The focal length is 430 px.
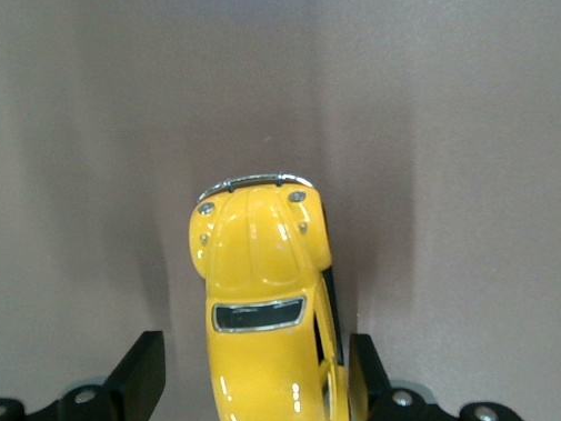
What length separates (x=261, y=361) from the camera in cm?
12.9

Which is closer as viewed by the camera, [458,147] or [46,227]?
[458,147]

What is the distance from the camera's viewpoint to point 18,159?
165mm

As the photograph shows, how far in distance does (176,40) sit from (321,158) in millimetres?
67

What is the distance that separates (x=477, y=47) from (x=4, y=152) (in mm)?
177

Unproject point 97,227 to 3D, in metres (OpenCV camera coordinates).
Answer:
(-0.070, 0.006, 0.166)

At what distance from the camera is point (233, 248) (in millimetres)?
131

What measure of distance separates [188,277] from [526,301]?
0.408ft

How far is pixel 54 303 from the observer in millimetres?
173

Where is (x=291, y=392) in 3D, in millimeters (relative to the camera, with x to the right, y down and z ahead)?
(3, 54, 130)

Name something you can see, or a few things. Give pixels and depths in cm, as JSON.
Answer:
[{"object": "yellow beetle car", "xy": [262, 314], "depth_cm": 13.0}]

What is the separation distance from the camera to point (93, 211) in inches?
6.50

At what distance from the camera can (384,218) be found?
0.505 ft

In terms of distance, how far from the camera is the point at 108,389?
0.393 feet

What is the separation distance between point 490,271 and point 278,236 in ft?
0.264

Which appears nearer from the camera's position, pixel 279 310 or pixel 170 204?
pixel 279 310

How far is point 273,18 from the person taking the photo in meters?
0.146
